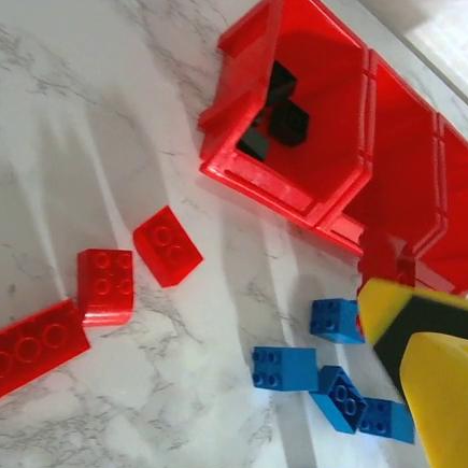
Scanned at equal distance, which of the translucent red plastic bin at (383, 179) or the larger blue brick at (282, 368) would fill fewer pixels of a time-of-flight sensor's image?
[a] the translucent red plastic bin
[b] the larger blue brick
[b] the larger blue brick
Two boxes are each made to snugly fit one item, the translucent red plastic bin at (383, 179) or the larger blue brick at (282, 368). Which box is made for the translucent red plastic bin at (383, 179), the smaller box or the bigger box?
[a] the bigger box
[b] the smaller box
[a] the bigger box
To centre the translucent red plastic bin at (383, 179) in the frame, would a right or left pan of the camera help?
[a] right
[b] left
[a] right
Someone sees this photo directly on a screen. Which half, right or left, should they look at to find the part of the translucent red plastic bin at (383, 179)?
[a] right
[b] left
[a] right
